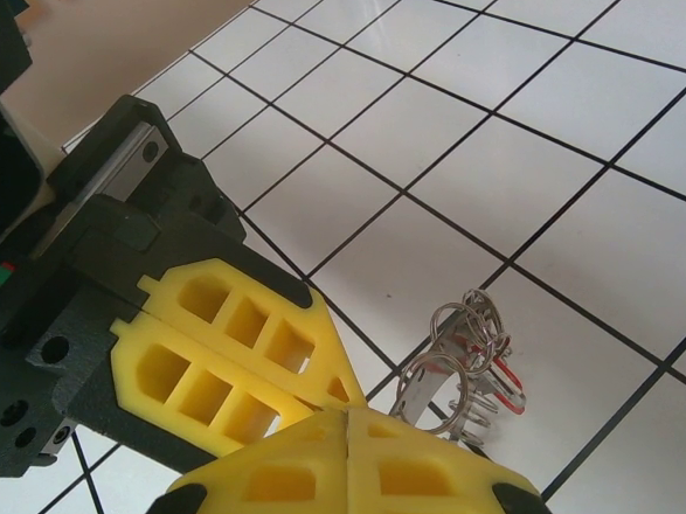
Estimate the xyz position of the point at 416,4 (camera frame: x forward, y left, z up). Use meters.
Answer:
(0.488, -0.077, 0.266)

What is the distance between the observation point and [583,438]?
0.760ft

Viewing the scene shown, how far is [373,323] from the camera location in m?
0.303

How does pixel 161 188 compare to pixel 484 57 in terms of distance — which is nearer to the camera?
pixel 161 188

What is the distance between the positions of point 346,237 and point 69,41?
1.589 feet

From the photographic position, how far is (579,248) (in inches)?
11.31

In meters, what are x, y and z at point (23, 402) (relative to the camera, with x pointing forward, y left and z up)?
(0.112, 0.079, -0.036)

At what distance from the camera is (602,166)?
313 millimetres

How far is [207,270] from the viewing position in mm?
111

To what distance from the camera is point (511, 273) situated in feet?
0.958

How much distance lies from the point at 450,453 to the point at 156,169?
11.5cm

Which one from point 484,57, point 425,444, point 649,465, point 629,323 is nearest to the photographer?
point 425,444

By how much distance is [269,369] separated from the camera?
0.107 m

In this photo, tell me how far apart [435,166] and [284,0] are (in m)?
0.368

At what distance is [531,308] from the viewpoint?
0.276 meters

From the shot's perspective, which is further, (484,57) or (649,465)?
(484,57)

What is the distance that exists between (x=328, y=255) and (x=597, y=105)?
0.228 meters
